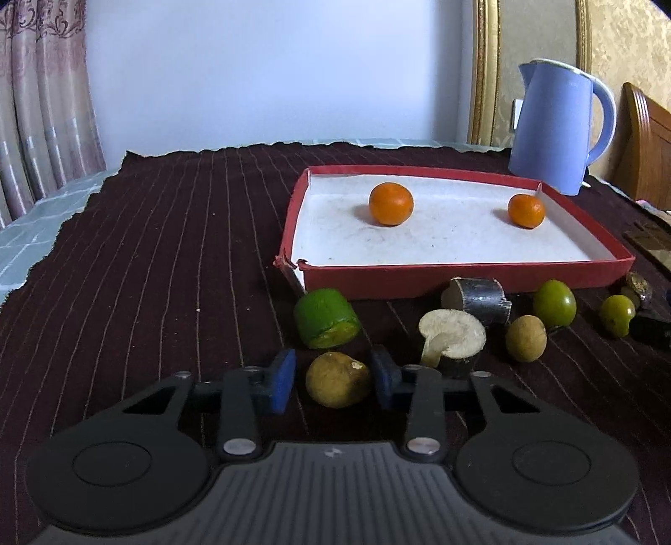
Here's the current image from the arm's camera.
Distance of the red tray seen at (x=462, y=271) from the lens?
The depth is 188 mm.
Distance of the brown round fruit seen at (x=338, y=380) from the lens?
The depth is 127 mm.
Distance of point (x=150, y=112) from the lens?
The depth is 781 mm.
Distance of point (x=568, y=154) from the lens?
The depth is 393 mm.
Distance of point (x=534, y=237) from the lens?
The depth is 283 mm.
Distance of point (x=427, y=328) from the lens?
The depth is 147 mm.
